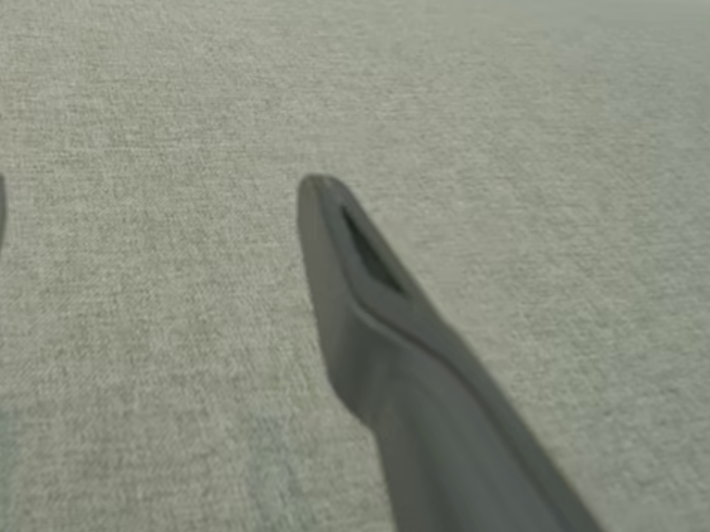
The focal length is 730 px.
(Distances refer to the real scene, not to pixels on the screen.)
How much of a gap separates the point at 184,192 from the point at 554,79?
177 mm

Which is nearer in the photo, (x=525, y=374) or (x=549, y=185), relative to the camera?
(x=525, y=374)

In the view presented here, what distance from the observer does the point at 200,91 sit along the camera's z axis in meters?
0.217

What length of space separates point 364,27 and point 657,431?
0.594ft

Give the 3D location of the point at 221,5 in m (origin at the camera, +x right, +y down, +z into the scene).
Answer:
(-0.049, -0.103, 0.277)

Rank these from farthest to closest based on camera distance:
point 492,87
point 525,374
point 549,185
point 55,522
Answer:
point 492,87 → point 549,185 → point 525,374 → point 55,522

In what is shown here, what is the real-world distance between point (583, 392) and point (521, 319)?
0.066 ft

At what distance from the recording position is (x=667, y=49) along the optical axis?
374mm

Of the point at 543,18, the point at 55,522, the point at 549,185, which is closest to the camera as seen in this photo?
the point at 55,522

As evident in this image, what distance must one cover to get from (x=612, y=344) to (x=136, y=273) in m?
0.111

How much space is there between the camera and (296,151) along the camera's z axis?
0.689 feet

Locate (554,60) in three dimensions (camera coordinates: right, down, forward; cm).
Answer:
(7.9, -8.4, 31.9)

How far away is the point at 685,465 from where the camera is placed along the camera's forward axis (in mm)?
177

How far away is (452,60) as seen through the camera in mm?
290

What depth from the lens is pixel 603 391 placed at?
184 mm

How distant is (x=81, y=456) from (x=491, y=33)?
0.870 ft

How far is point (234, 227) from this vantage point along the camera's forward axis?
178mm

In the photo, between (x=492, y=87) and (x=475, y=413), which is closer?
(x=475, y=413)

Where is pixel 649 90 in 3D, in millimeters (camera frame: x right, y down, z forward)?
(113, -71, 322)

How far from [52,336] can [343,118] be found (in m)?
0.124

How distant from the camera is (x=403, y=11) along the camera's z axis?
323 mm

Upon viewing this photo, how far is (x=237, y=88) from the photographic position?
226mm

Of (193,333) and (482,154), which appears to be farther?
(482,154)
